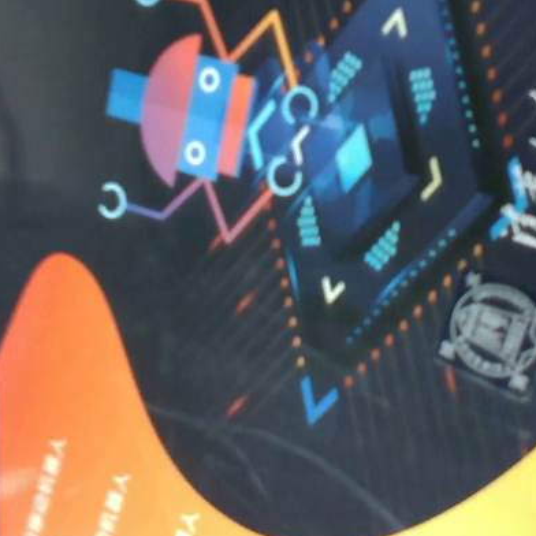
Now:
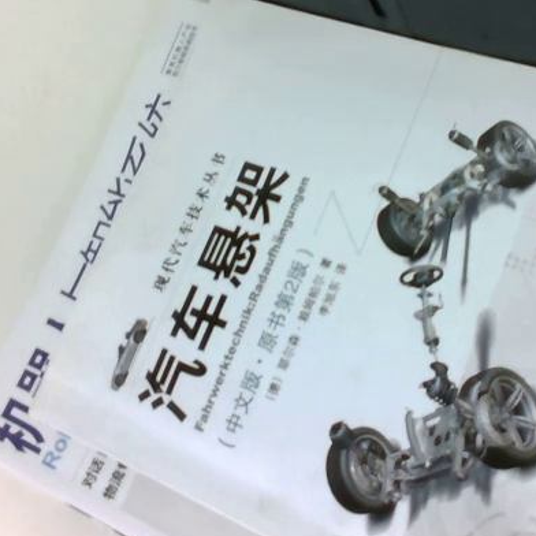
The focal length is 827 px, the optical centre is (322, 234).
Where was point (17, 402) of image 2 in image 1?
out of view
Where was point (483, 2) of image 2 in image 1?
out of view
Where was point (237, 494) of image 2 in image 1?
out of view
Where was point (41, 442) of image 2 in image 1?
out of view
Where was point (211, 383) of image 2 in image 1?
out of view
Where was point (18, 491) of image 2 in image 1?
out of view
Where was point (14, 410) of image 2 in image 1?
out of view
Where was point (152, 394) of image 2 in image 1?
out of view
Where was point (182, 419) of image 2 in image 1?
out of view
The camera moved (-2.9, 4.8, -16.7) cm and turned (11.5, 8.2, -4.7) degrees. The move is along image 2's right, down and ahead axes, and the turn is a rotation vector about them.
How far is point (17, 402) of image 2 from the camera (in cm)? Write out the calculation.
Match in image 1: out of view, so can't triangulate
Estimated depth: about 34.3 cm
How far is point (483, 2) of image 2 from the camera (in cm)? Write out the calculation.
Match in image 1: out of view, so can't triangulate
Estimated depth: about 26.7 cm
